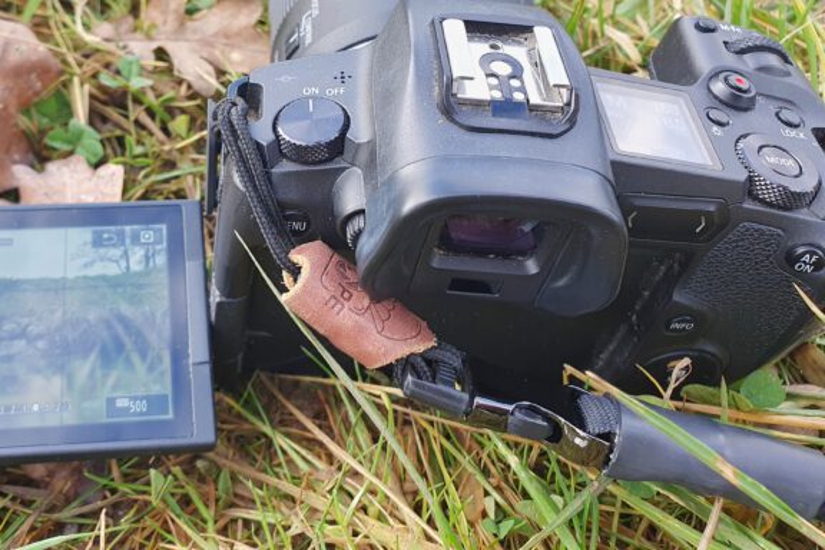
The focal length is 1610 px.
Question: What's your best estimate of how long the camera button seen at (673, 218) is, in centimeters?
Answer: 2.0 cm

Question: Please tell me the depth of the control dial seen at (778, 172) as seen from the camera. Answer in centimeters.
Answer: 31.3 cm

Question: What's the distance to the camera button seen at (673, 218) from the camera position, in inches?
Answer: 12.3 in

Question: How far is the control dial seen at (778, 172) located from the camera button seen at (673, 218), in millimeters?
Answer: 22 mm

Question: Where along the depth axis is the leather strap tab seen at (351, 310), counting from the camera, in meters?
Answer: 0.321 m

